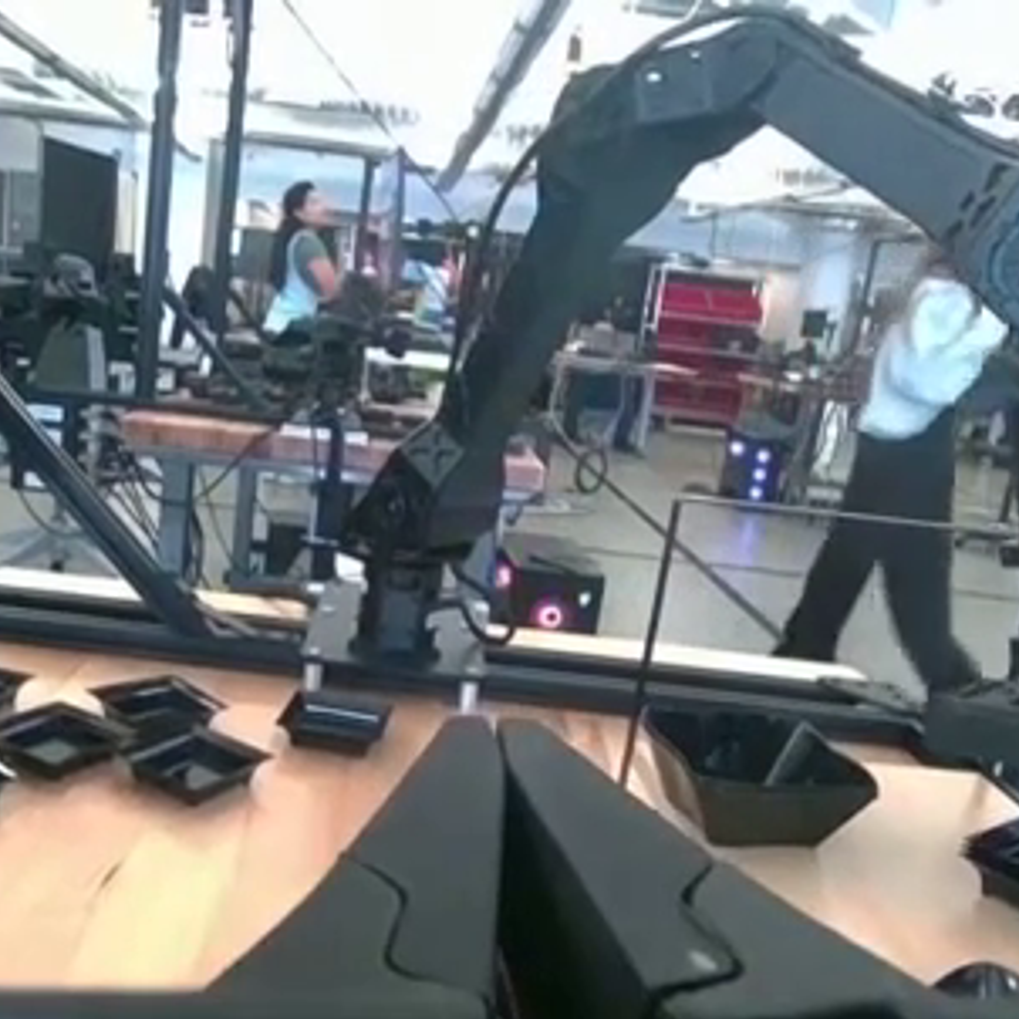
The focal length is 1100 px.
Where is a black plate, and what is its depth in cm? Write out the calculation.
Pixel: (55, 740)
Edge pixels: (1, 758), (110, 722)
Size in pixels = sqrt((110 - 1)^2 + (758 - 722)^2) = 115 px
Real size ≈ 6.0 cm
Distance from the camera = focal length * real size / size in pixels = 1100 * 6.0 / 115 = 57.4 cm
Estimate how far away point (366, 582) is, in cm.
74.8
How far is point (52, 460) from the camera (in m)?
0.734
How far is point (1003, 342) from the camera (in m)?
0.466
